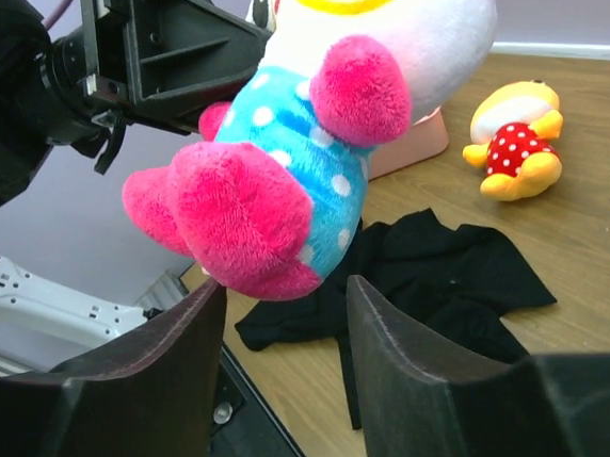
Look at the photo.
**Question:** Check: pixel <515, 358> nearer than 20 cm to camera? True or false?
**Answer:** False.

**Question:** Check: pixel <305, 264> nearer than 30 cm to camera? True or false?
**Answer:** True.

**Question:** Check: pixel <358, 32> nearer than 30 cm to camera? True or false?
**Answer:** True.

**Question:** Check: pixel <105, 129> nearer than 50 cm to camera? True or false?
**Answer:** True.

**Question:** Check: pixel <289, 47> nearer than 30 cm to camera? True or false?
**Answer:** True.

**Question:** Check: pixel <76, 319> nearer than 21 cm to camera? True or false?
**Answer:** False.

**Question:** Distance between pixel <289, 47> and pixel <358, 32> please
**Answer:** About 2.6 cm.

